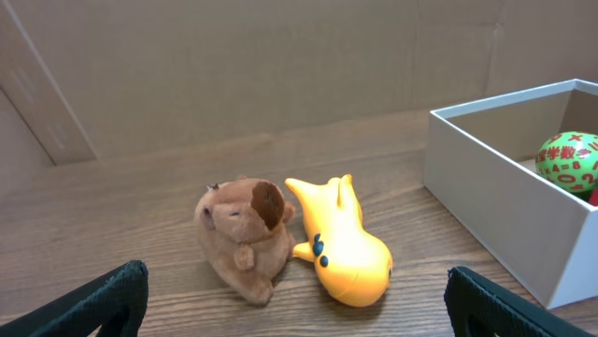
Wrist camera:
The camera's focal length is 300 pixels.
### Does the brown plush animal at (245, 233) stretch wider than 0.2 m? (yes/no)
no

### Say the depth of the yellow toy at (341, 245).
24.3 cm or so.

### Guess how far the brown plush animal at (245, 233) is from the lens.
The brown plush animal at (245, 233) sits about 24.7 cm away.

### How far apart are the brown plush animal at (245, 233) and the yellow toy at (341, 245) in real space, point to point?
Somewhere around 7.8 cm.

